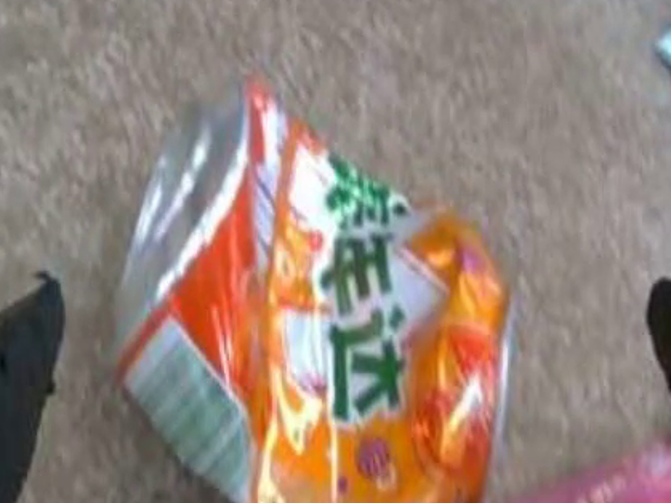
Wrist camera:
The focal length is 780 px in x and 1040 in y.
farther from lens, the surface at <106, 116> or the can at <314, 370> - The surface at <106, 116>
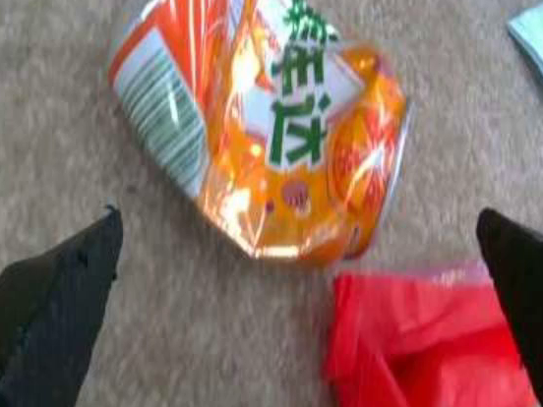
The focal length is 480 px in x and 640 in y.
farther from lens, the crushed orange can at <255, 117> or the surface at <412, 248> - The surface at <412, 248>
